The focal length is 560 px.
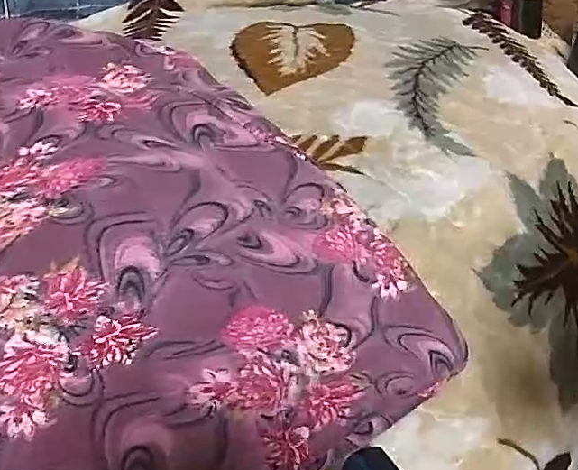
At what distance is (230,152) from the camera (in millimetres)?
220

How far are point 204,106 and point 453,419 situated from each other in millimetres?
164

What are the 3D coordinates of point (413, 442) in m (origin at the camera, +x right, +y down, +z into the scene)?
(0.050, 0.074, 0.195)

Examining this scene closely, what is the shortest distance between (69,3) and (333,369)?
371 millimetres

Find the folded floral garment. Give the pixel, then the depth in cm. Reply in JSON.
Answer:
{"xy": [128, 290], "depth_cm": 16.4}

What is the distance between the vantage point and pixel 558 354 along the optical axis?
0.219 meters

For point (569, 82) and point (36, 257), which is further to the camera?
point (569, 82)

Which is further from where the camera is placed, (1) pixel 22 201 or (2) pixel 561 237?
(2) pixel 561 237

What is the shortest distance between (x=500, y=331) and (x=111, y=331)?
15.5 centimetres

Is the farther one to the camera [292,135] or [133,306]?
[292,135]

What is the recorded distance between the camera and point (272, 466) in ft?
0.515

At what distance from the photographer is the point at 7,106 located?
0.210 m

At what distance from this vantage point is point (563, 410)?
205mm

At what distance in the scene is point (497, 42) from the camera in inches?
19.24

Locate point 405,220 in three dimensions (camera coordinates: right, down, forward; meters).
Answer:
(0.054, -0.007, 0.251)

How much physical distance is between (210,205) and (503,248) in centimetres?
14.3

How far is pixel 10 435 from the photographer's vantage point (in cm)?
13.0

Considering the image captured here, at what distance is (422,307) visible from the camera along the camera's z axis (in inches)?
8.21
